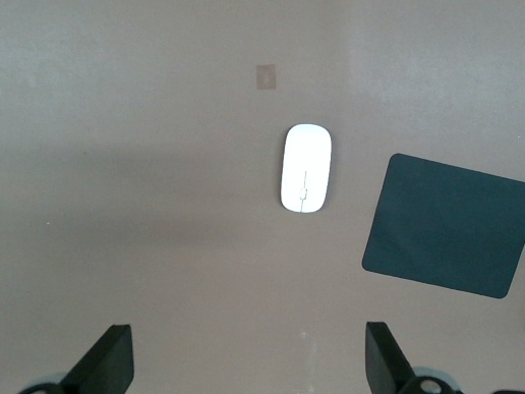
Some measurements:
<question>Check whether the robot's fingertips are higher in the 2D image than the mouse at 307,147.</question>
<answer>No.</answer>
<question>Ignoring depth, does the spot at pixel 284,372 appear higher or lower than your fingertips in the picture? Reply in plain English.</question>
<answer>In the picture, the spot at pixel 284,372 appears lower than the fingertips.</answer>
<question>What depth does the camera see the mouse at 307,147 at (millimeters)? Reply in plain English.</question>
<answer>The depth is 494 millimeters.</answer>
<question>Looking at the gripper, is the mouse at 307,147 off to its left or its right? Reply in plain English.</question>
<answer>Pretty sure it's right.</answer>
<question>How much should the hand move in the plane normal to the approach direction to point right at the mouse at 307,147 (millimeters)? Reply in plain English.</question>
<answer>The gripper should go 50 millimeters right and 76 millimeters up.</answer>
